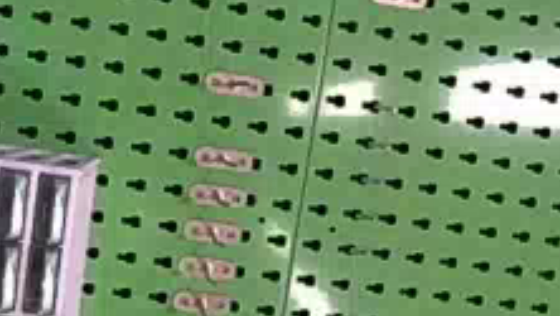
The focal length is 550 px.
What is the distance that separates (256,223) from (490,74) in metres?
0.380

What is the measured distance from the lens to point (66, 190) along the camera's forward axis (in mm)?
544

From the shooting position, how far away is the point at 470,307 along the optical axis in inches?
32.10

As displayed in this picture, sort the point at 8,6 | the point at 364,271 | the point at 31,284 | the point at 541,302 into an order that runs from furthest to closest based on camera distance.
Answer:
the point at 541,302 → the point at 364,271 → the point at 8,6 → the point at 31,284

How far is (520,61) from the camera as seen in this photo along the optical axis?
795mm

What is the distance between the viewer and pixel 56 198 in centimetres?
54.1

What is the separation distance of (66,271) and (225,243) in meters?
0.234

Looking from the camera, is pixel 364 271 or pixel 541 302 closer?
pixel 364 271

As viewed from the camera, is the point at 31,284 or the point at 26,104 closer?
the point at 31,284

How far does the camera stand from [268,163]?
2.423ft

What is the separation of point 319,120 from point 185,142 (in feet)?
0.597

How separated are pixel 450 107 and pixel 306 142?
20.4cm

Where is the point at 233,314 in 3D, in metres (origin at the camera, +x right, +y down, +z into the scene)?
(-0.066, 0.216, 0.748)

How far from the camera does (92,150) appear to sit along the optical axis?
2.268 feet

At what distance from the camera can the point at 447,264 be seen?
2.674 ft

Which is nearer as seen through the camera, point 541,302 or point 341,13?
point 341,13

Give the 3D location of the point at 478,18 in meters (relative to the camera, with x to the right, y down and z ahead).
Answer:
(0.263, -0.187, 0.777)

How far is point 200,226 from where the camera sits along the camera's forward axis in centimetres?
72.8

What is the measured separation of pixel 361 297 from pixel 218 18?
42.9 centimetres

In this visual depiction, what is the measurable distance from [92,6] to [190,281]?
387 mm

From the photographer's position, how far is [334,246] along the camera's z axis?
767 mm

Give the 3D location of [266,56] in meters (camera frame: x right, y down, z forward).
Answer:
(-0.020, -0.133, 0.722)

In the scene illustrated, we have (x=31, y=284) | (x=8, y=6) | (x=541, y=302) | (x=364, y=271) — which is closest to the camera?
(x=31, y=284)
